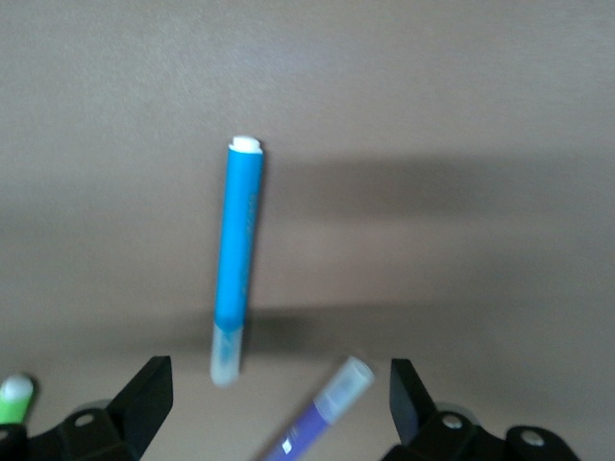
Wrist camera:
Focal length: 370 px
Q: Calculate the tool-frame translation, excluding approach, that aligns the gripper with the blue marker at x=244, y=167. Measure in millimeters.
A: 19 left, 88 up
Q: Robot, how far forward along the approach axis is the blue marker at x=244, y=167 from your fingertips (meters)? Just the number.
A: 0.018
